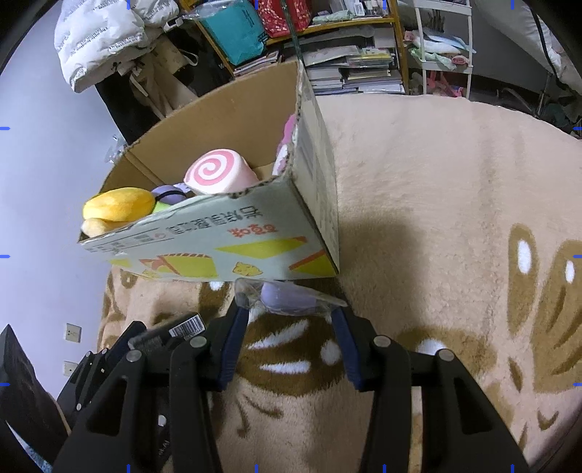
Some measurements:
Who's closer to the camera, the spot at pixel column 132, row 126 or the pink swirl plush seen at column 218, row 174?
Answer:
The nearer one is the pink swirl plush seen at column 218, row 174.
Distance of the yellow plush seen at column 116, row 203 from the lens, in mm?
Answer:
About 147 mm from the camera.
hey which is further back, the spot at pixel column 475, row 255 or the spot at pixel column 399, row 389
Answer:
The spot at pixel column 475, row 255 is further.
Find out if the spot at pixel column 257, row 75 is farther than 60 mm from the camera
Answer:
Yes.
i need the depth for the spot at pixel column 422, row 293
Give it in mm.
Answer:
It's roughly 142 mm from the lens.
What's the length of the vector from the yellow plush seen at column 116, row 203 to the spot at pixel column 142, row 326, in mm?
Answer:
Best guess: 108 mm.
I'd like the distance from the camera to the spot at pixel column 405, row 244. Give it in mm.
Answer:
That's 161 mm.
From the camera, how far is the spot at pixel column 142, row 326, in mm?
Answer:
Somewhere near 154 mm.
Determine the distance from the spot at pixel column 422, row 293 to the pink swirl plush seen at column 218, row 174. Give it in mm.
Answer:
~195 mm
